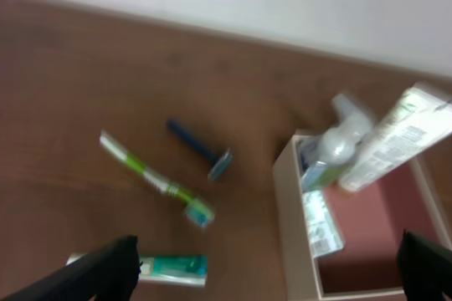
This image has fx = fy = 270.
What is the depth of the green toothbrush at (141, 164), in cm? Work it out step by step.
Actual size ≈ 20.1 cm
Edge pixels: (102, 131), (210, 222)
Size in the image = √((210 − 102)² + (222 − 131)²) = 141 px
Depth = focal length × actual size ÷ size in the image = 270 × 20.1 ÷ 141 = 38.5 cm
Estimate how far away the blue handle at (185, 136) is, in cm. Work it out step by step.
Actual size ≈ 9.7 cm
Edge pixels: (167, 121), (216, 162)
Size in the image = √((216 − 167)² + (162 − 121)²) = 64 px
Depth = focal length × actual size ÷ size in the image = 270 × 9.7 ÷ 64 = 40.9 cm
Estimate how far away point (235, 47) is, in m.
0.545
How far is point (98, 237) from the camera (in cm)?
31.7
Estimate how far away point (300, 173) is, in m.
0.327
